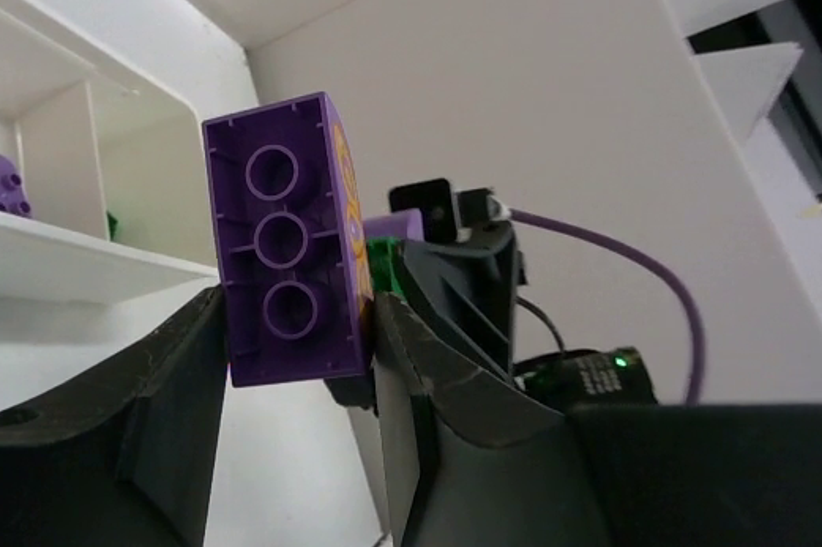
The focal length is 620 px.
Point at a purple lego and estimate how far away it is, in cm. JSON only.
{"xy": [294, 267], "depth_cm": 14.4}
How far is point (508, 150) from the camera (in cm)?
80.6
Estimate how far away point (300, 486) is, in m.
0.611
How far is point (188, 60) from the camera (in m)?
0.721
